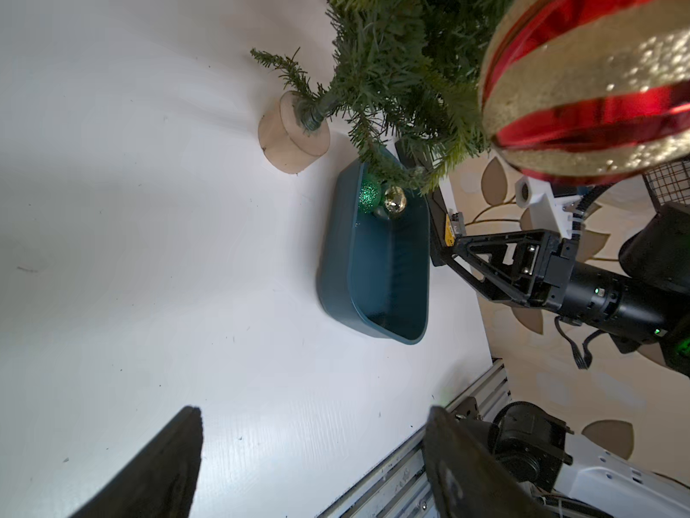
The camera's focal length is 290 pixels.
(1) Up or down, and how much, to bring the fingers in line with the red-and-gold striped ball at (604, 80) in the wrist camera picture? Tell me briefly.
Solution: Roughly 3.7 inches up.
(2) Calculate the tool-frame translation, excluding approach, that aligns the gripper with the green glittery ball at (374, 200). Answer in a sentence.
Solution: Go 3.5 inches right and 1.3 inches down.
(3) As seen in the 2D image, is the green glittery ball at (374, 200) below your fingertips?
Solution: No.
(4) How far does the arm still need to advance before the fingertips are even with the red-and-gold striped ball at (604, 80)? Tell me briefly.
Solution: 1.9 inches more.
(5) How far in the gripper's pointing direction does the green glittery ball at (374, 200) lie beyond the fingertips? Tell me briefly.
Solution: 14.1 inches or so.
